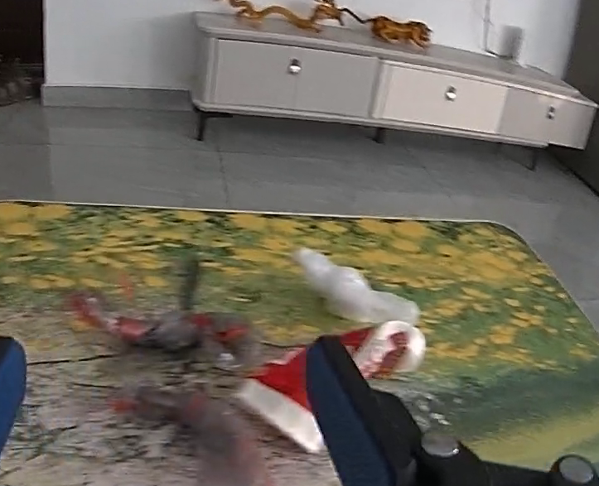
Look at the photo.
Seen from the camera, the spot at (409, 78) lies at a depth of 70 inches.
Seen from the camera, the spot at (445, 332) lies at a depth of 16 inches.
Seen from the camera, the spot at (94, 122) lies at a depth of 68 inches.
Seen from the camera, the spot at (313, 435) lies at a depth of 11 inches.
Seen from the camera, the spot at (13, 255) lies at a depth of 15 inches.
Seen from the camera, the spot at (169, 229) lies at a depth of 18 inches.
